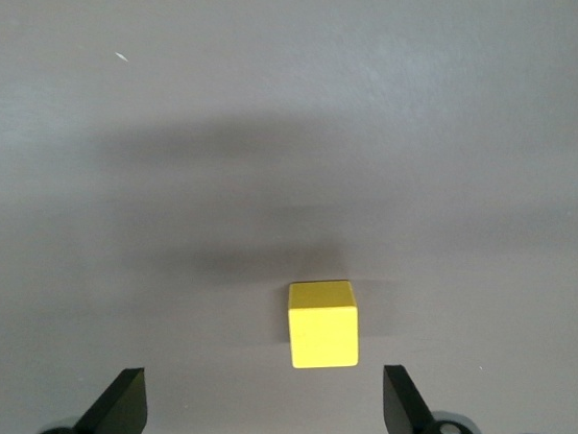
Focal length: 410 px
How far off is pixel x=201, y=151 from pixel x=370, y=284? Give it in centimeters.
They're about 17.0 cm apart.
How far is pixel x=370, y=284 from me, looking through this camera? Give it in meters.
Roughly 0.328 m from the viewpoint.
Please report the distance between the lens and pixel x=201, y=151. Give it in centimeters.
Estimated at 30.8 cm.
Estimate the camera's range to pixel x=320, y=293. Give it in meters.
It's 0.308 m away.
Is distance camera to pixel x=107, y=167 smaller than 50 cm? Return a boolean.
True
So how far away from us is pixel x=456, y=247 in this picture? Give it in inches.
That's 12.5 in.
